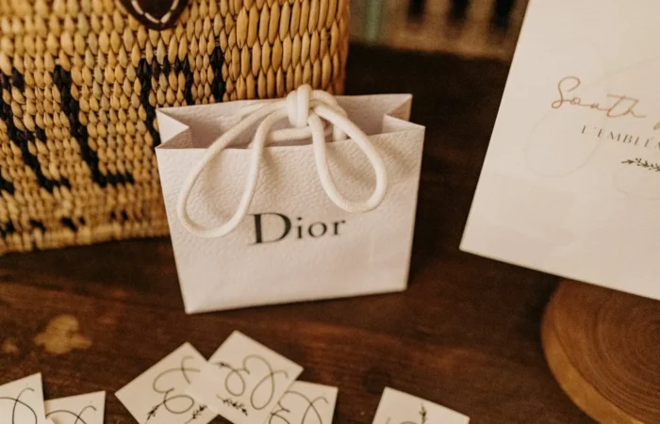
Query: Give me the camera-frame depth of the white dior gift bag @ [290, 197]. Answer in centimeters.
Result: Around 49.6 cm.
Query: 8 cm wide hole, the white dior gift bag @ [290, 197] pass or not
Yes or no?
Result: No
